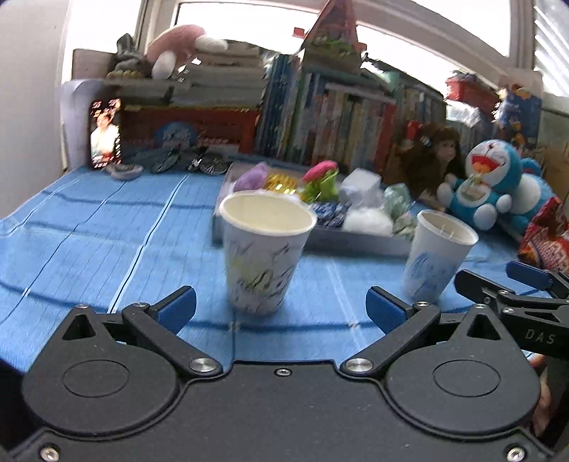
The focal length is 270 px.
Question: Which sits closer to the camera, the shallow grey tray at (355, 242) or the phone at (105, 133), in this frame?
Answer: the shallow grey tray

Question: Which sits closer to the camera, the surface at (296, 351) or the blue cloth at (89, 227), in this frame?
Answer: the surface at (296, 351)

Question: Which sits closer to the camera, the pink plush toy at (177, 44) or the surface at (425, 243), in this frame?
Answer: the surface at (425, 243)

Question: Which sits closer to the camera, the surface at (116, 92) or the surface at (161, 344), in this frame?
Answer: the surface at (161, 344)

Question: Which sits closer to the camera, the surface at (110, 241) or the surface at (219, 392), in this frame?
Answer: the surface at (219, 392)

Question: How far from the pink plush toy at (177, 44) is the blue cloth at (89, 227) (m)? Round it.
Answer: 0.46m

